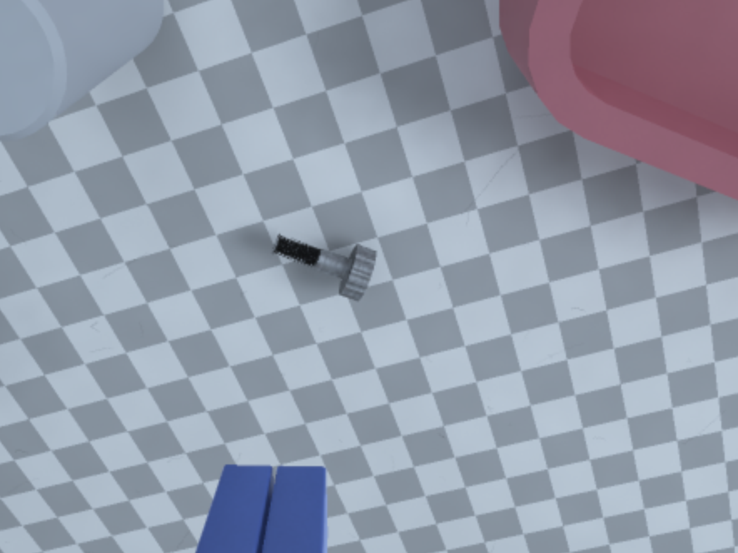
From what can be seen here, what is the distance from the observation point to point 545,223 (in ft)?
0.636

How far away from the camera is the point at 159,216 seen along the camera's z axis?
19.5 centimetres

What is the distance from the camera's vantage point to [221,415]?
0.228 m

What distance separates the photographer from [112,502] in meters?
0.247

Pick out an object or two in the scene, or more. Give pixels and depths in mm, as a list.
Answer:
- cylinder (19,27): 112 mm
- bolt (334,264): 190 mm

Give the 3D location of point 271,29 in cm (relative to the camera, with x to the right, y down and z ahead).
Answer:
(-2.3, -5.8, 17.1)

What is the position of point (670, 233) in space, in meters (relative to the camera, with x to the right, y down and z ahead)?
(0.081, -0.012, 0.195)

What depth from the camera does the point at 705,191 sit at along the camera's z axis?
7.43 inches

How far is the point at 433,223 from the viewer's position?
0.638 ft

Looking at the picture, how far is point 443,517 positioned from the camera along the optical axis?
0.813ft

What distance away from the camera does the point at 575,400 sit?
22.2 cm
